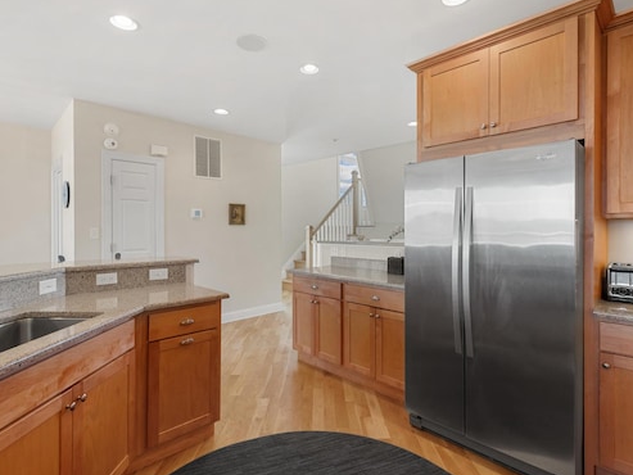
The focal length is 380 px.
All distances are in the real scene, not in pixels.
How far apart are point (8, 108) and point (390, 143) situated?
4828 millimetres

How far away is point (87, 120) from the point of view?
4056mm

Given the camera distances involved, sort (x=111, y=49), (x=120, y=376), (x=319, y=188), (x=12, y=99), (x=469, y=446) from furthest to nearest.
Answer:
(x=319, y=188), (x=12, y=99), (x=111, y=49), (x=469, y=446), (x=120, y=376)

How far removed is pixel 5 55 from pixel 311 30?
7.91 feet

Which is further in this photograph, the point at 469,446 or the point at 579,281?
the point at 469,446

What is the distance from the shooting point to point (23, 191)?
16.1 feet

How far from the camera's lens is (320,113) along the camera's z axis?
443 cm

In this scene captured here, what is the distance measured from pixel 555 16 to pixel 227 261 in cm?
448

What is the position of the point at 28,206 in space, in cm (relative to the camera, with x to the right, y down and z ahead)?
(-373, -40, 493)

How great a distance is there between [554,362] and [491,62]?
171 cm

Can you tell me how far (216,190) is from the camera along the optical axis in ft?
17.2

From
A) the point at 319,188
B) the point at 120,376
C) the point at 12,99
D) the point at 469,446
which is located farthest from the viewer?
the point at 319,188

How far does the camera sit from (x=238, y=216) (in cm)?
546

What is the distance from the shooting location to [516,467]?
203cm

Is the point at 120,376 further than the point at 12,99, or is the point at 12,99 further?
the point at 12,99

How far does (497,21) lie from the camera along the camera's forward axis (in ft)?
7.95

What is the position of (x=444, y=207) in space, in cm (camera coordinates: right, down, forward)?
(77, -18, 227)

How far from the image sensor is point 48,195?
505cm

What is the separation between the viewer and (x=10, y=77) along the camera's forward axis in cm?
338

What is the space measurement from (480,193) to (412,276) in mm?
665

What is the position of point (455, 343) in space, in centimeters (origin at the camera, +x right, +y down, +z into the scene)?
(82, 63, 222)

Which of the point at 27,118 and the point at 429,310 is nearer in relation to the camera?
the point at 429,310

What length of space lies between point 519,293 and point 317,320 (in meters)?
1.85
